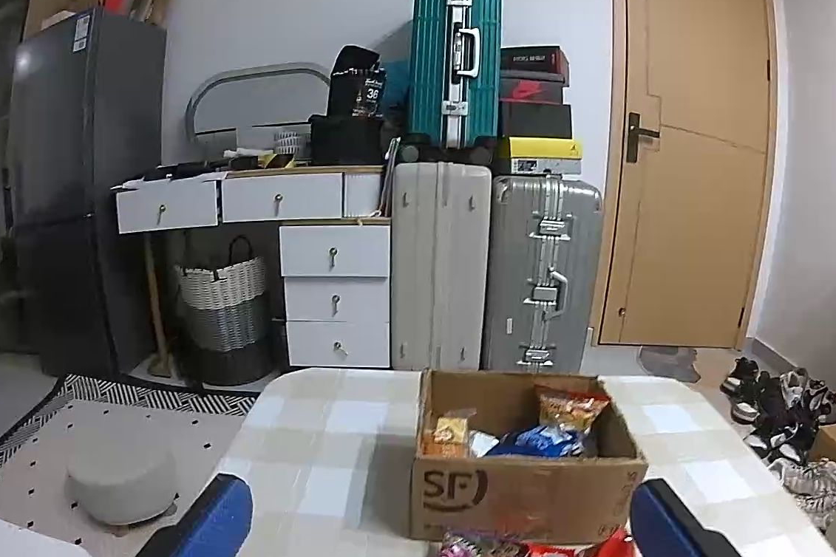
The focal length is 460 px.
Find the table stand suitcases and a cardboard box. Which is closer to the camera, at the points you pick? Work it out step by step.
Table stand suitcases: at (498, 269), depth ≈ 146.9 cm
Cardboard box: at (528, 498), depth ≈ 38.0 cm
Compare the depths: 38.0 < 146.9
Answer: cardboard box
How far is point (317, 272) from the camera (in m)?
1.456
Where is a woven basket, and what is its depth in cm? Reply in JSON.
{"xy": [223, 298], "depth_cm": 148.4}
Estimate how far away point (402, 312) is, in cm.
152.1
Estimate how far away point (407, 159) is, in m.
1.374
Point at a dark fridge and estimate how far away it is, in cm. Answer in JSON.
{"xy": [77, 180], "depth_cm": 125.6}
